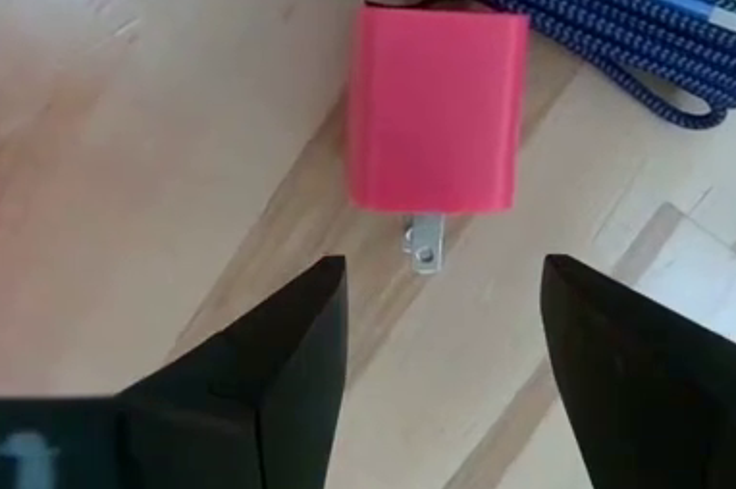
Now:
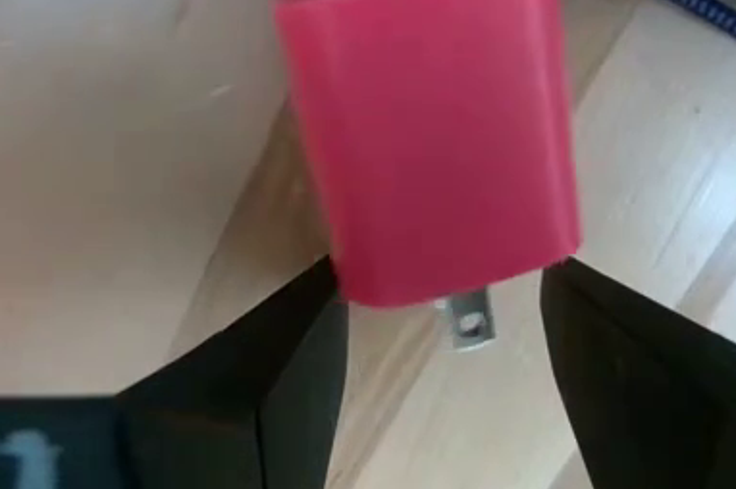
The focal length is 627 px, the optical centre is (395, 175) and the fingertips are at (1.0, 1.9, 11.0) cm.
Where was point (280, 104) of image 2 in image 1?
[336, 89]
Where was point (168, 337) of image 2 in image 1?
[231, 251]
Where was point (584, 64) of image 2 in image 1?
[540, 102]
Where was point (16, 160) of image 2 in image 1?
[160, 97]
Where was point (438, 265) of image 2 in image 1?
[413, 193]
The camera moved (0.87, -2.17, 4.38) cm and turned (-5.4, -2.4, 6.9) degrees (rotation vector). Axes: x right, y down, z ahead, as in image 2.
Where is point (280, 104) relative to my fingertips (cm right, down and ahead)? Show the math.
Match in image 1: (336, 89)
Lens distortion: small
With the camera's turn undone = (336, 89) rotated by (5.4, 2.4, -6.9) degrees = (348, 35)
Parallax in y = 35 - 104 = -69 px
Pixels from centre = 35 - 175 = -140 px
Depth = (focal length * move down - pixels from centre * move ahead) / parallax = (627 * (-2.17) - (-140) * 4.38) / (-69) = (-1360.59 - (-613.2)) / (-69) = -747.39 / (-69) = 10.8 cm
Right of the camera = (x - centre x) * depth / focal length = (280 - 395) * 10.8 / 627 = -2.0 cm
Down from the camera = (y - centre y) * depth / focal length = (104 - 175) * 10.8 / 627 = -1.2 cm
Offset = (right, down, depth) - fingertips = (-2.0, -1.2, 10.8) - (1.0, 1.9, 11.0) = (-3.0, -3.1, -0.2) cm
Between the fingers? no
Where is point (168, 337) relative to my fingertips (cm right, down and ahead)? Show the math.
Match in image 1: (231, 251)
Lens distortion: small
With the camera's turn undone = (231, 251) rotated by (5.4, 2.4, -6.9) degrees = (267, 208)
Parallax in y = 208 - 337 = -129 px
Pixels from centre = 208 - 175 = 33 px
Depth = (focal length * move down - pixels from centre * move ahead) / parallax = (627 * (-2.17) - 33 * 4.38) / (-129) = (-1360.59 - 144.54) / (-129) = -1505.13 / (-129) = 11.7 cm
Right of the camera = (x - centre x) * depth / focal length = (168 - 395) * 11.7 / 627 = -4.2 cm
Down from the camera = (y - centre y) * depth / focal length = (337 - 175) * 11.7 / 627 = 3.0 cm
Offset = (right, down, depth) - fingertips = (-4.2, 3.0, 11.7) - (1.0, 1.9, 11.0) = (-5.2, 1.1, 0.7) cm
Between the fingers? no
